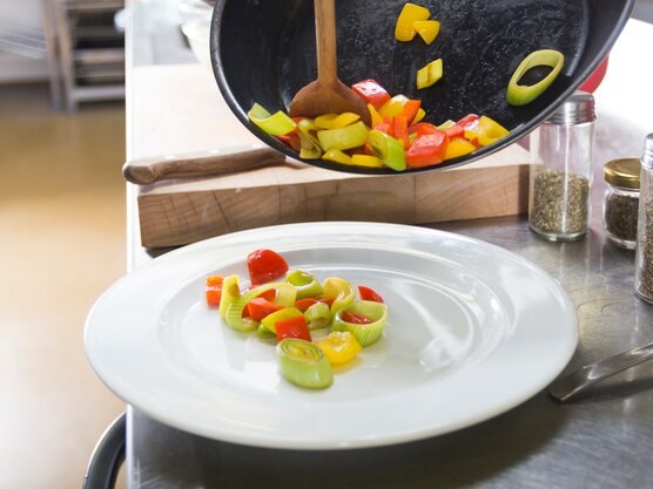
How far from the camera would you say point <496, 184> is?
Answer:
around 38.7 inches
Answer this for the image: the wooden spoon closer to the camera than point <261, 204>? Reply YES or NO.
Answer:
YES
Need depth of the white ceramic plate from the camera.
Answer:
around 28.9 inches
